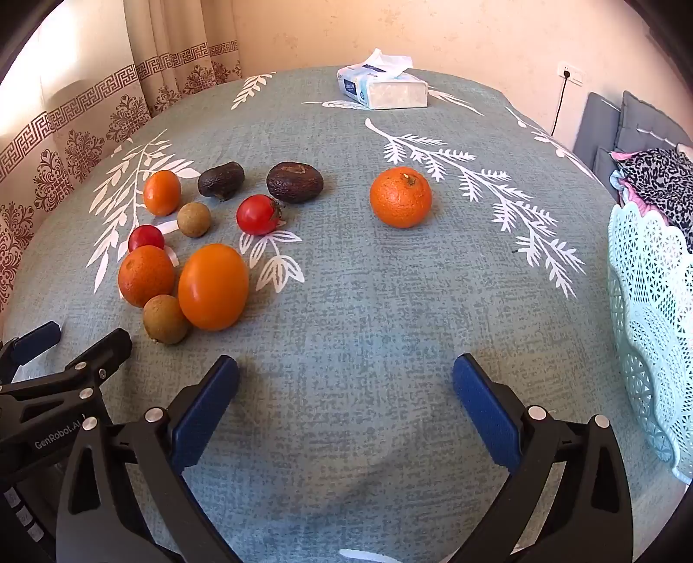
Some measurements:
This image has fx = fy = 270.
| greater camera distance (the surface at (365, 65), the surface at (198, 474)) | the surface at (365, 65) |
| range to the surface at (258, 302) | 14 cm |
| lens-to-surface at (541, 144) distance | 25 cm |
